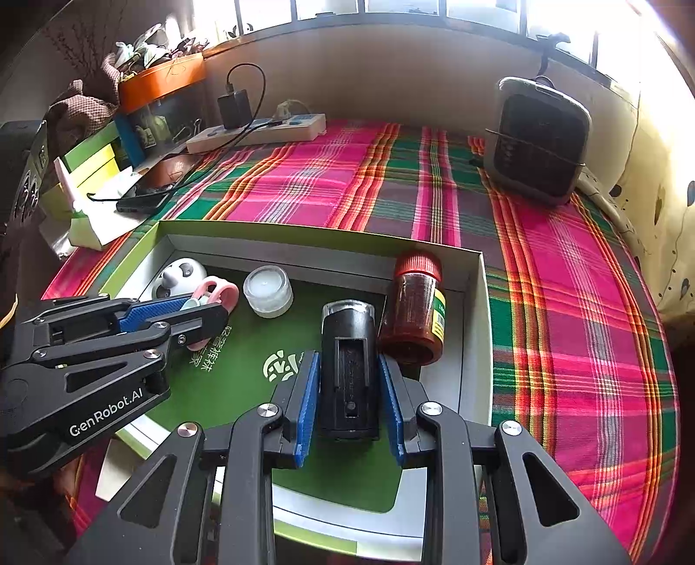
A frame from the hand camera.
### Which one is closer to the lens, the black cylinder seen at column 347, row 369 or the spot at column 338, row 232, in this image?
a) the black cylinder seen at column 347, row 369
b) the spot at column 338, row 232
a)

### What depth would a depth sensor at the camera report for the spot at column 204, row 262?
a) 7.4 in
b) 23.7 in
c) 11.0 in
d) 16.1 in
a)

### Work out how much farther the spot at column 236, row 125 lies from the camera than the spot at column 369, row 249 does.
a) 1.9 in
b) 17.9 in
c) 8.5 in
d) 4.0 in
c)

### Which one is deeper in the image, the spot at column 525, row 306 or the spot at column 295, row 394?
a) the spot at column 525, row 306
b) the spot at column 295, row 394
a)

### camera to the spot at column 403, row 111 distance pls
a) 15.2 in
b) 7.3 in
a)

